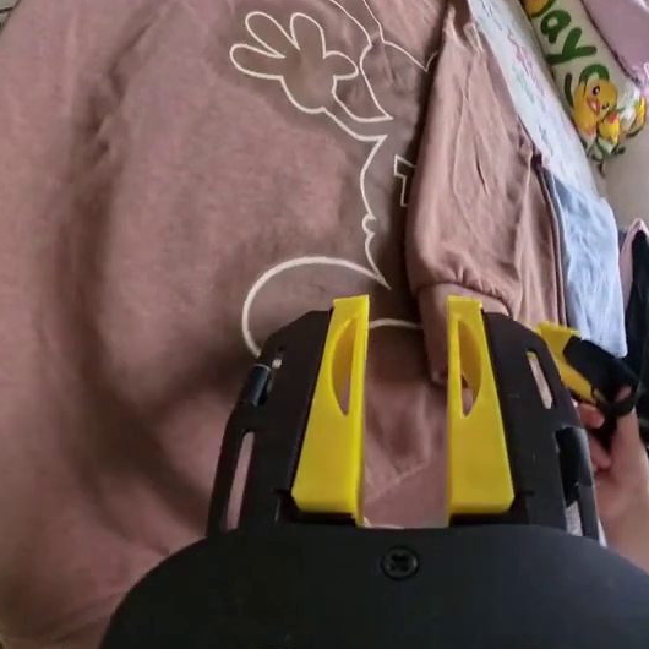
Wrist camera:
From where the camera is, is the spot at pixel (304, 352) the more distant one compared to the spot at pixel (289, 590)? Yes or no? Yes
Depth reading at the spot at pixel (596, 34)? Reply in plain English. The z-distance from the camera to the spot at pixel (596, 34) is 61.3 centimetres.
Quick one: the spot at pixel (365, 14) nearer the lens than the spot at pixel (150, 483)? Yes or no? No
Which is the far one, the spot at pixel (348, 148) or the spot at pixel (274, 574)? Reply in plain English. In terms of distance to the camera, between the spot at pixel (348, 148) and the spot at pixel (274, 574) the larger belongs to the spot at pixel (348, 148).
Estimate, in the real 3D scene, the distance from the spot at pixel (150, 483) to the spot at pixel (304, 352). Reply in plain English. The segment joining the spot at pixel (150, 483) and the spot at pixel (304, 352) has a length of 7.9 centimetres.
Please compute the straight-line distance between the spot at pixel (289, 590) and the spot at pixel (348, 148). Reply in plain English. The distance separating the spot at pixel (289, 590) and the spot at pixel (348, 148) is roughly 20.8 centimetres.
